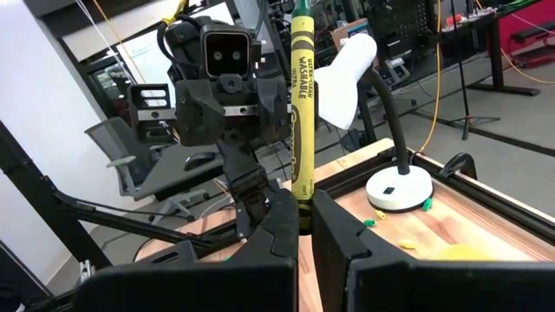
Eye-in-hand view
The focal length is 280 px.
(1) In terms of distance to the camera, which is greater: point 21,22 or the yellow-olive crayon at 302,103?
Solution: point 21,22
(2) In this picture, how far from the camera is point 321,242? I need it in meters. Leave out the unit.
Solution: 0.08
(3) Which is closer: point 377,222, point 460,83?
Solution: point 377,222
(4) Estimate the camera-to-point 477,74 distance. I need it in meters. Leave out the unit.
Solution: 3.12
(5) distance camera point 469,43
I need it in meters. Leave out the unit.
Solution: 3.41
